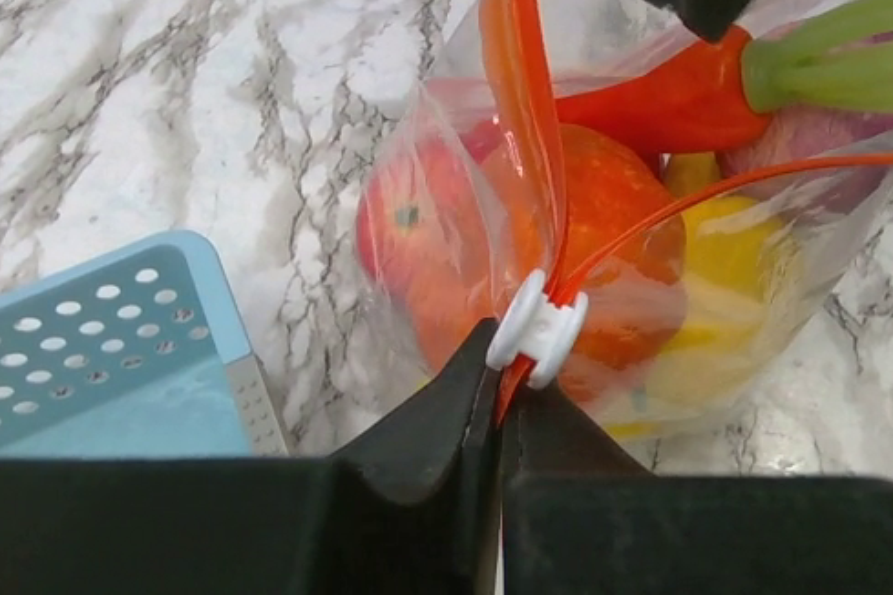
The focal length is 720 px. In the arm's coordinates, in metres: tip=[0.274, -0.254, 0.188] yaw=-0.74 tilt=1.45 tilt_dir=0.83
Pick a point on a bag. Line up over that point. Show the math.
Bag: pixel (731, 223)
Spot straight below the gripper: (539, 533)
Gap right in the picture ≈ 0.063 m
Gap up in the picture ≈ 0.060 m
Picture right, in the arm's axes = (cos(yaw), sin(yaw)) = (cos(-0.74), sin(-0.74)) = (0.738, -0.674)
Picture up, in the arm's axes = (-sin(yaw), cos(yaw)) = (0.674, 0.738)
Move = gap right · picture right + gap up · picture up = 0.063 · (0.738, -0.674) + 0.060 · (0.674, 0.738) = (0.087, 0.002) m
Target = tip + move = (0.274, -0.254) + (0.087, 0.002) = (0.361, -0.252) m
Distance to move = √(0.087² + 0.002²) = 0.087 m
Lined up to begin with (within 0.02 m)? 0.087 ≥ 0.02, so no
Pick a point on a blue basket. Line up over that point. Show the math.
Blue basket: pixel (121, 356)
Spot straight below the gripper: (539, 533)
Gap right in the picture ≈ -0.175 m
Gap up in the picture ≈ 0.066 m
Picture right, in the arm's axes = (cos(yaw), sin(yaw)) = (cos(-0.74), sin(-0.74)) = (0.738, -0.674)
Picture up, in the arm's axes = (-sin(yaw), cos(yaw)) = (0.674, 0.738)
Move = gap right · picture right + gap up · picture up = -0.175 · (0.738, -0.674) + 0.066 · (0.674, 0.738) = (-0.085, 0.167) m
Target = tip + move = (0.274, -0.254) + (-0.085, 0.167) = (0.189, -0.087) m
Distance to move = √((-0.085)² + 0.167²) = 0.187 m
Lined up to begin with (within 0.02 m)? 0.187 ≥ 0.02, so no
